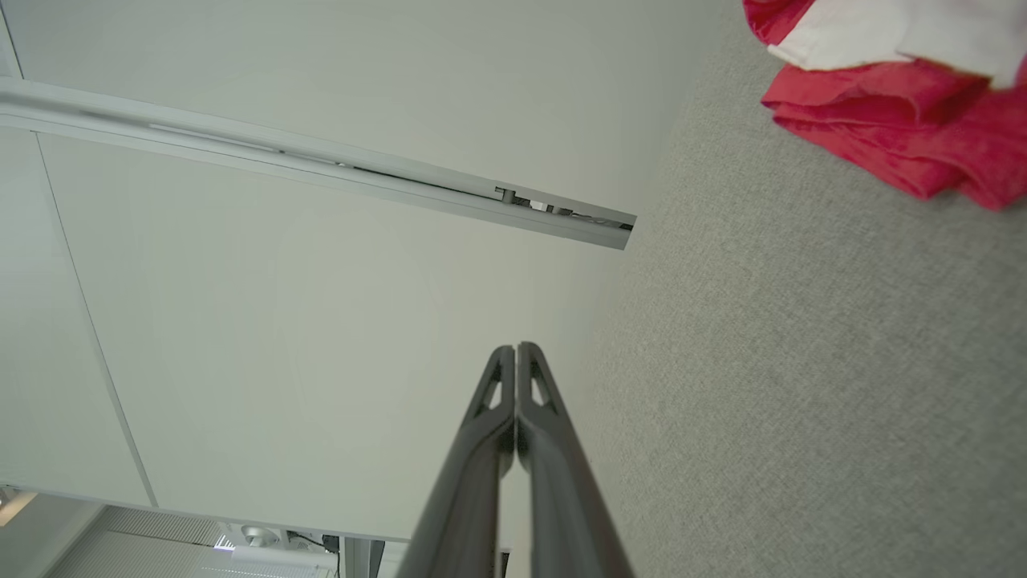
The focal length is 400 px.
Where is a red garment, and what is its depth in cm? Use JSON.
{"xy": [911, 119], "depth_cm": 13.0}
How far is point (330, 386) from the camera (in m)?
0.79
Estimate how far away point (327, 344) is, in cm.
74.6
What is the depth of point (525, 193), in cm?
61.6
